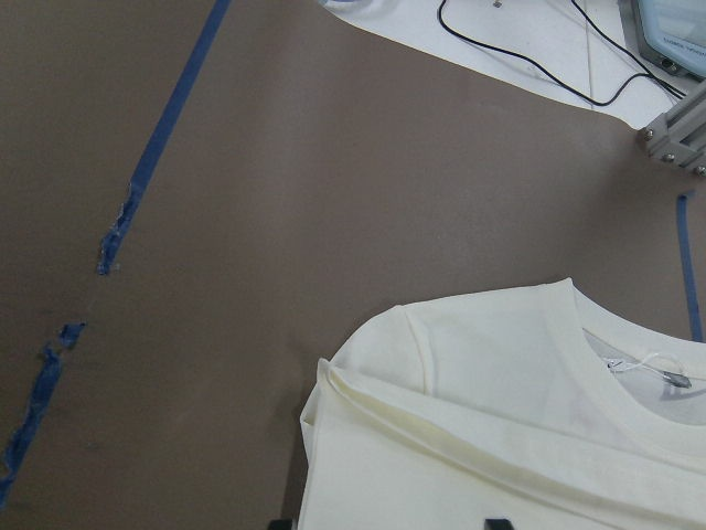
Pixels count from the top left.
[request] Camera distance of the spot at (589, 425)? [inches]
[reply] 12.5in
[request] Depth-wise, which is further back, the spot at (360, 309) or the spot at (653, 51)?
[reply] the spot at (653, 51)
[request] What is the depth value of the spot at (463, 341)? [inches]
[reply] 12.5in
